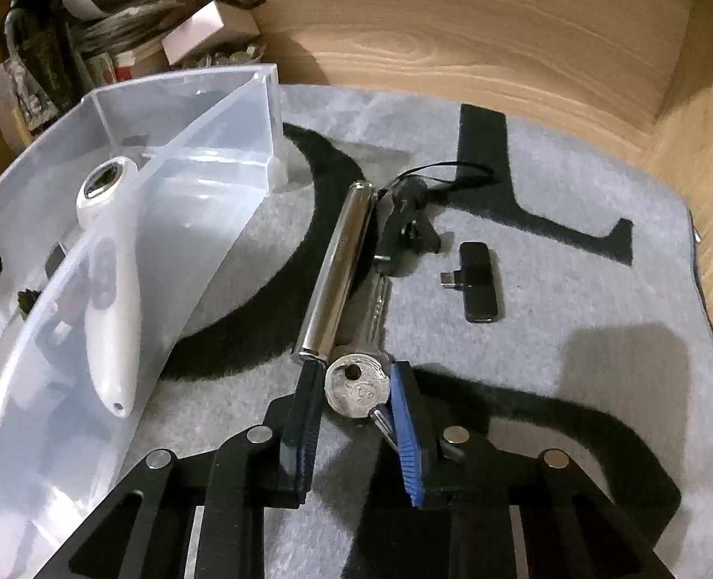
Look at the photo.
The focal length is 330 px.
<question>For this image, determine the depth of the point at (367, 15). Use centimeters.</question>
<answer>23.7 cm</answer>
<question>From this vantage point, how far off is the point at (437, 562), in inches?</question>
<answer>3.4 in</answer>
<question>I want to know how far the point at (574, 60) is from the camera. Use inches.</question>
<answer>8.2 in</answer>
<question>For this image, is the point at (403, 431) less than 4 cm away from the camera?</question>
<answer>nope</answer>
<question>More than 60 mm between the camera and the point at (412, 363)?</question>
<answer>yep</answer>
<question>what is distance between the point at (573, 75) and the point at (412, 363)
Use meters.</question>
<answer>0.318 m</answer>
